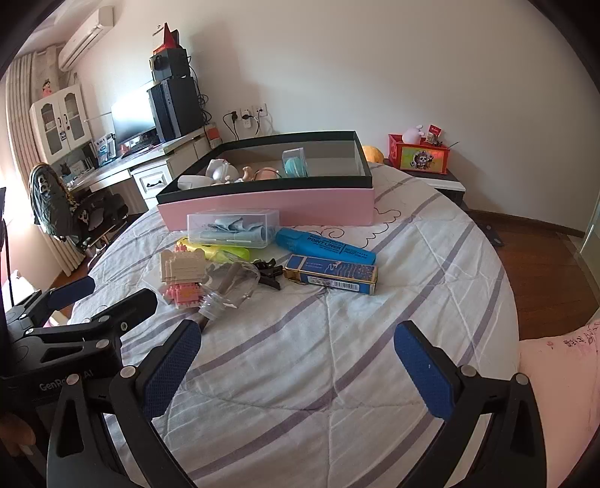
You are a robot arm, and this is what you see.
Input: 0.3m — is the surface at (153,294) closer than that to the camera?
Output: Yep
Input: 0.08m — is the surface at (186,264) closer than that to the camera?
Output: Nope
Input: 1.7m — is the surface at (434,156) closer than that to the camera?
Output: Yep
